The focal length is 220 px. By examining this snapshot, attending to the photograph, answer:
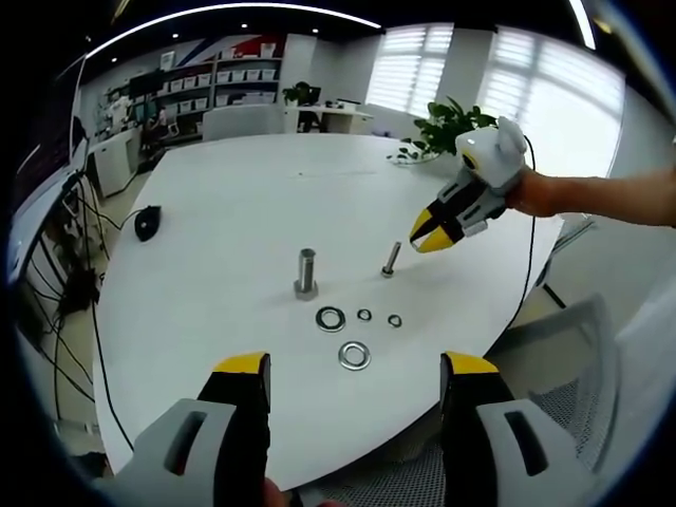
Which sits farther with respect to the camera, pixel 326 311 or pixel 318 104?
pixel 318 104

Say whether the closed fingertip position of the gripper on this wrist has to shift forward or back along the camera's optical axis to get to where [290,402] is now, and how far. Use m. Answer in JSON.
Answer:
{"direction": "forward", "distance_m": 0.066}

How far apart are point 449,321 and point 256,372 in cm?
28.4

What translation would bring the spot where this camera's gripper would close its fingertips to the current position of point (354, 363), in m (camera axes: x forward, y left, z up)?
(0.112, -0.003, -0.058)

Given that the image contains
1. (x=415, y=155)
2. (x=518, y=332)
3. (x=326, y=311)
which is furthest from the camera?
(x=415, y=155)

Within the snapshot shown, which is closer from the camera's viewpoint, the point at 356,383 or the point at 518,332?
the point at 356,383

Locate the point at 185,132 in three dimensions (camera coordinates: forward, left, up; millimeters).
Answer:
(2470, 2640, 2043)

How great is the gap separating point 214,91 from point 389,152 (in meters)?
3.52

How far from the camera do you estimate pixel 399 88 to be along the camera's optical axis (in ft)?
9.84

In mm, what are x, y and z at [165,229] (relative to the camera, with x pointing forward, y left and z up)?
(321, 352, 55)

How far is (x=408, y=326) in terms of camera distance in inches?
10.87

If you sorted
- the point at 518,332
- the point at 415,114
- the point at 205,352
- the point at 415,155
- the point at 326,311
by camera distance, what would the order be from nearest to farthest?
the point at 205,352
the point at 326,311
the point at 518,332
the point at 415,155
the point at 415,114

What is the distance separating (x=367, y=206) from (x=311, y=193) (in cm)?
13.3

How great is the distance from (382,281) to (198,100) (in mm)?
4077

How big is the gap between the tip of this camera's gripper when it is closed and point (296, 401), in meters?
0.12

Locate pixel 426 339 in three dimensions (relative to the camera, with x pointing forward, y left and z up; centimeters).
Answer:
(26.5, -10.1, -10.5)

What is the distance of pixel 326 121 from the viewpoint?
9.647 feet

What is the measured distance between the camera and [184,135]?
2.48 metres

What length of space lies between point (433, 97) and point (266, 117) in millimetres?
3069

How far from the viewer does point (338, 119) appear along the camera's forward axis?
277.1 centimetres

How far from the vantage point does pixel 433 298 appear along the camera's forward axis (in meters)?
0.32

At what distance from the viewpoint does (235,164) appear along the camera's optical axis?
588 mm

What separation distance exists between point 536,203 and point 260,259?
15.52 inches

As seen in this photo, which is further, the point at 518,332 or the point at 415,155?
the point at 415,155

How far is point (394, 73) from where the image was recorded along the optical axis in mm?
2927

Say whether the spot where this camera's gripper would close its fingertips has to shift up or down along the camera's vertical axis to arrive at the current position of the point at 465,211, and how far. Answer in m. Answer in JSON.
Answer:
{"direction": "up", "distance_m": 0.117}

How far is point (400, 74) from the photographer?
2854mm
